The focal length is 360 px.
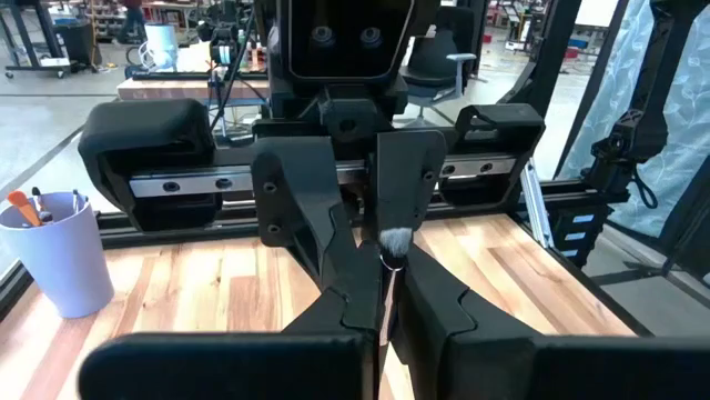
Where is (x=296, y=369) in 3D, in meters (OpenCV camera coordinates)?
(-0.006, 0.016, 0.035)

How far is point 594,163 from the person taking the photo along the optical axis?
72.9cm

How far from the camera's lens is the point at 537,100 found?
55.8 centimetres

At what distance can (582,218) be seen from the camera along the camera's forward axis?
0.702 metres

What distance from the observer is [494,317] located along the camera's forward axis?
0.063 meters

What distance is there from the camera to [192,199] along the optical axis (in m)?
0.164

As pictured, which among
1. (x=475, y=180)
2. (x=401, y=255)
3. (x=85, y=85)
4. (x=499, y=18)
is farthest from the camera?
(x=499, y=18)

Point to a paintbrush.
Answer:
(387,277)

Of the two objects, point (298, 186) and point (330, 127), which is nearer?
point (298, 186)

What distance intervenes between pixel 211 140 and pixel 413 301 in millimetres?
114

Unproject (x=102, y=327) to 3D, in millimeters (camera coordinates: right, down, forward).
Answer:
(-287, 139, 400)

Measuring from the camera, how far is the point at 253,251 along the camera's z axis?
0.533 m

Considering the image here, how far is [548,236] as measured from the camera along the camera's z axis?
58.7 centimetres

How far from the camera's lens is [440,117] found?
3809mm

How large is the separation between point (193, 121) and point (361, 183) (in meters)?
0.073

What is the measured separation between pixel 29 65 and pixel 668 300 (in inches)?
253.31

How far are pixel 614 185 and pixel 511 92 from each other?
334 mm

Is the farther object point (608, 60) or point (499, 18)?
point (499, 18)
